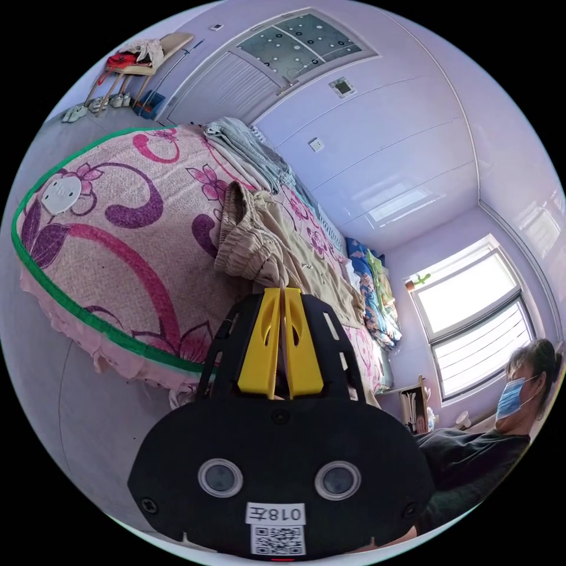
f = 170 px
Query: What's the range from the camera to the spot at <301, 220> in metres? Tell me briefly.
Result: Somewhere near 1.23 metres.
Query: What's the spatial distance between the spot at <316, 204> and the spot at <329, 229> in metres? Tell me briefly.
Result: Roughly 0.40 metres in a straight line.
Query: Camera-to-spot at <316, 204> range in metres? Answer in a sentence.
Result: I'd say 2.17 metres.
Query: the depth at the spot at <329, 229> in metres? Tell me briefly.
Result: Approximately 2.28 metres.
